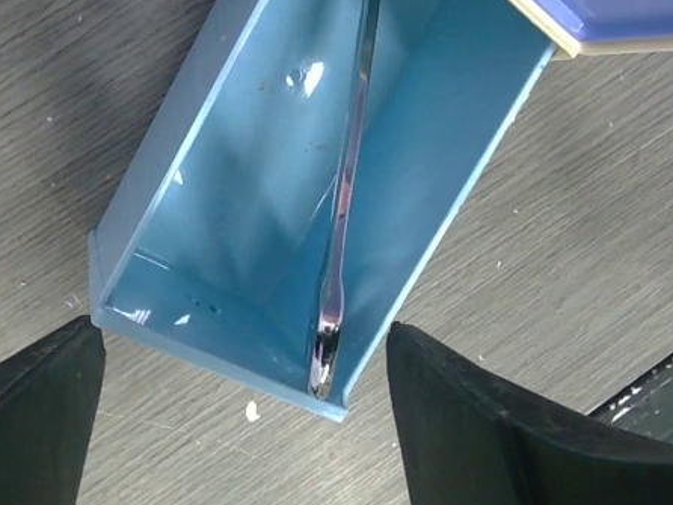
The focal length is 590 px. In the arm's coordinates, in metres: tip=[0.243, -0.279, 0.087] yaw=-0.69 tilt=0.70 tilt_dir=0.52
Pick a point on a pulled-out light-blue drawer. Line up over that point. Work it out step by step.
Pulled-out light-blue drawer: pixel (210, 238)
Going straight down, the gripper lands at: (190, 268)
Error right in the image ≈ 0.008 m
Error up in the image ≈ 0.009 m
Image right, in the arm's axes = (cos(yaw), sin(yaw)) = (cos(-0.69), sin(-0.69)) = (0.771, -0.637)
Image up, in the arm's axes = (-sin(yaw), cos(yaw)) = (0.637, 0.771)
Move = error right · image right + error up · image up = 0.008 · (0.771, -0.637) + 0.009 · (0.637, 0.771) = (0.012, 0.002) m
Goal = tip + move = (0.243, -0.279) + (0.012, 0.002) = (0.255, -0.277) m
Distance to move = √(0.012² + 0.002²) = 0.012 m
Already lined up (within 0.02 m)? 0.012 < 0.02, so yes
